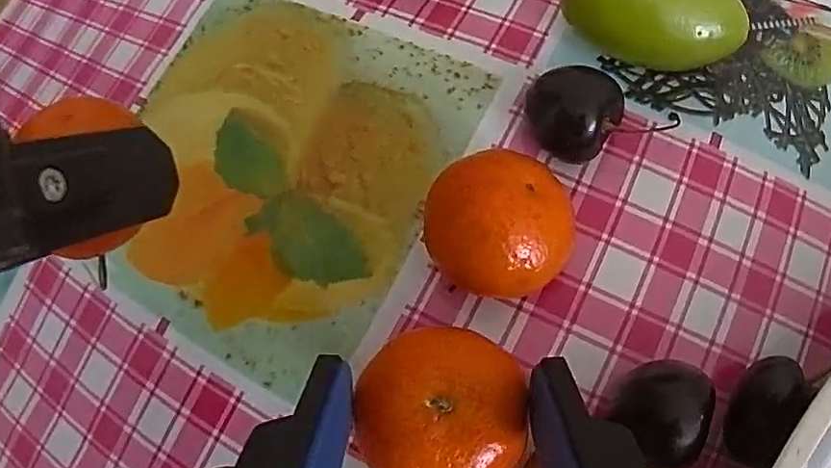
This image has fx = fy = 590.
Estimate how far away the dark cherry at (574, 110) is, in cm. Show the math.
Real size ≈ 2.5 cm
Edges: (534, 81), (608, 135)
Size in pixels = sqrt((608 - 534)^2 + (135 - 81)^2) = 92 px
Distance from the camera = focal length * real size / size in pixels = 590 * 2.5 / 92 = 16.0 cm
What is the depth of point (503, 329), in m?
0.15
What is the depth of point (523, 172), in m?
0.14
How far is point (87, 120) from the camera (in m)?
0.11
